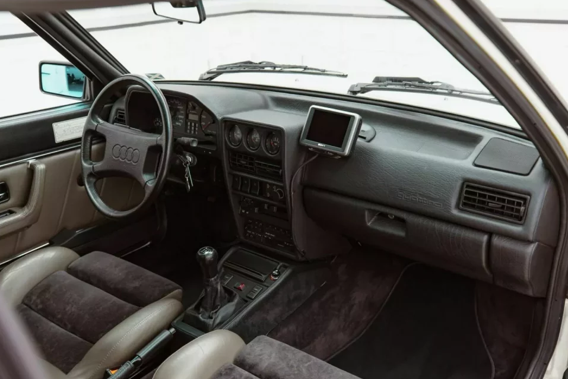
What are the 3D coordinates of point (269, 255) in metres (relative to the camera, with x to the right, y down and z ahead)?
(-0.07, 0.33, 2.43)

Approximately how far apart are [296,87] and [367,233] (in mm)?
832

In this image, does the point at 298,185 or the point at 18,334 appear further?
the point at 298,185

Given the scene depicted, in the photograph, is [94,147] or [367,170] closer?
[367,170]

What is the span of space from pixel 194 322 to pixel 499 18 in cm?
153

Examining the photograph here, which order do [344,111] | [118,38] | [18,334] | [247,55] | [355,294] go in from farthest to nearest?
[118,38], [247,55], [355,294], [344,111], [18,334]

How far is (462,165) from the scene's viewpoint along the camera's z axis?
1731 millimetres

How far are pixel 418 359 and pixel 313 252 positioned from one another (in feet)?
2.23

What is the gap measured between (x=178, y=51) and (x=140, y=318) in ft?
19.1

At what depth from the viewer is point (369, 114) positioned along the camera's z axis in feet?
7.00

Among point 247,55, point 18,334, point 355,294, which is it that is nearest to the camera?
point 18,334

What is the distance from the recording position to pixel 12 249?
7.57 feet

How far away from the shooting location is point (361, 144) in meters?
1.99

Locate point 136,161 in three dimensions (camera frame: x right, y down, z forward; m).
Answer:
(-0.64, -0.12, 2.12)

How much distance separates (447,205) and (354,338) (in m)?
0.91

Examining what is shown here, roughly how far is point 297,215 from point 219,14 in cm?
410

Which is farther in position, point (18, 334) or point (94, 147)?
point (94, 147)

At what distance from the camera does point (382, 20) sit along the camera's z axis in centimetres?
500

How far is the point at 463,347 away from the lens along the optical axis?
2.19m

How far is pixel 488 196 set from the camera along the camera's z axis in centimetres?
169

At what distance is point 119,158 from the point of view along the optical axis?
2178 millimetres

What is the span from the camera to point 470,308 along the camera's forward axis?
2.30 meters

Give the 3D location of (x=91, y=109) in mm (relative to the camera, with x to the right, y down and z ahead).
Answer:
(-894, -373, 2282)
